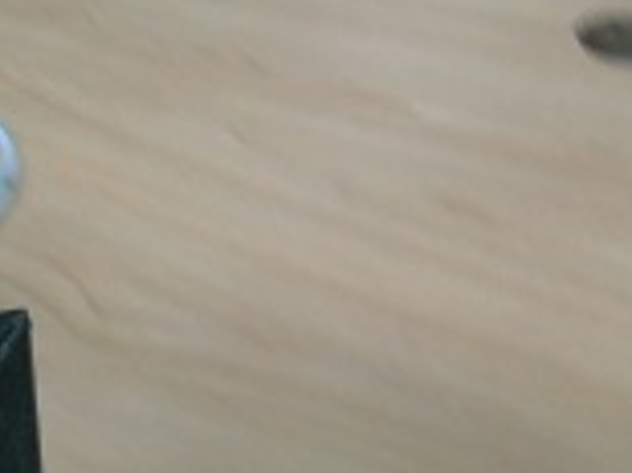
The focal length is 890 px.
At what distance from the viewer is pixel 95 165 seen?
13.54 inches

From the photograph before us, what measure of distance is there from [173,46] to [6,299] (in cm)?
17.5

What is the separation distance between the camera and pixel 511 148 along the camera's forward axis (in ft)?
1.149

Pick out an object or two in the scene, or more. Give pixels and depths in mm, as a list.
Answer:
- tabletop (629, 38): 418 mm

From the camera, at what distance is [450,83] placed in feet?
1.279

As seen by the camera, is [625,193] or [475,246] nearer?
[475,246]

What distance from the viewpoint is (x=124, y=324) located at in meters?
0.276

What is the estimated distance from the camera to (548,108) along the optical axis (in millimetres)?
373

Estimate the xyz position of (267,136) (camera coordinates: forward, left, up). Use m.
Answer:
(0.358, 0.020, 0.039)

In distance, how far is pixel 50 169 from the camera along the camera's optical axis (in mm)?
342

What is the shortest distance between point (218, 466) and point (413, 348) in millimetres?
70

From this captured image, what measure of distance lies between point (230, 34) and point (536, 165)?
166 mm

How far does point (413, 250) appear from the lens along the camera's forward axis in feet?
0.993

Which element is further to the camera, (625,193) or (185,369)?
(625,193)

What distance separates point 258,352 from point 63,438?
0.062 meters

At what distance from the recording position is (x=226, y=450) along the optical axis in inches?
9.33

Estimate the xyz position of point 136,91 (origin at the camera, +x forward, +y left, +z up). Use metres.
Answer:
(0.388, 0.078, 0.062)

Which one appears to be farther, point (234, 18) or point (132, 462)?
point (234, 18)
